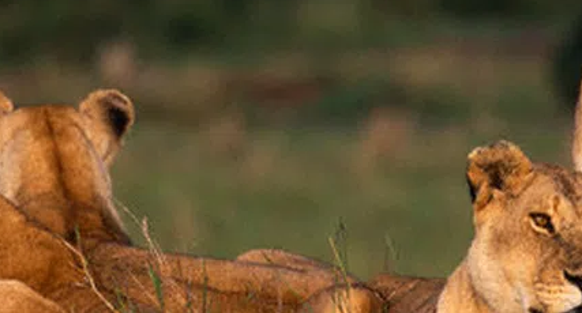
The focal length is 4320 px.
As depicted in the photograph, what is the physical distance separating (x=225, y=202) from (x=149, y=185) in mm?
1838

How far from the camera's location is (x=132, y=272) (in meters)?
12.7

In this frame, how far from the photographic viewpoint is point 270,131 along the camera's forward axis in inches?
2816

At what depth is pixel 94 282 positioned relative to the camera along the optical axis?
40.6ft

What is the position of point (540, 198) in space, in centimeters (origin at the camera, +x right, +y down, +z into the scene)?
(61, 10, 1053)

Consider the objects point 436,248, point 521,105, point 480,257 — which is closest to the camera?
point 480,257

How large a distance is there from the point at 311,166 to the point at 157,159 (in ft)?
7.21

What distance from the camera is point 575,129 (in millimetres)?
12628

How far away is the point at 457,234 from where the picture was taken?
49.8m

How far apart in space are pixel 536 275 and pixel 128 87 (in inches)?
2547

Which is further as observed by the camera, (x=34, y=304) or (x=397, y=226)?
(x=397, y=226)

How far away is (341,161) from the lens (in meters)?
60.4

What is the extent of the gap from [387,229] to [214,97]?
1086 inches

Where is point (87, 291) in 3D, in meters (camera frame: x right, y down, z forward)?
(-0.58, 0.39, 12.41)

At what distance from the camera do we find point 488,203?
10712mm

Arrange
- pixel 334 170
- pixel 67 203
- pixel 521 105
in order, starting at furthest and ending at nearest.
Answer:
pixel 521 105, pixel 334 170, pixel 67 203

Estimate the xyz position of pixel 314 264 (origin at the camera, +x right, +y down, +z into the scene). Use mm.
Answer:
(75, 349, 13930)

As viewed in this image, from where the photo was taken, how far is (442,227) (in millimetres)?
50477

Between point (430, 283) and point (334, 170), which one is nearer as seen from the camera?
point (430, 283)

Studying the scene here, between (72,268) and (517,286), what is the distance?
103 inches

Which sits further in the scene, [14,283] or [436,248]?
[436,248]

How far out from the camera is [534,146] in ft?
207

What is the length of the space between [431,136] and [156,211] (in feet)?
63.2
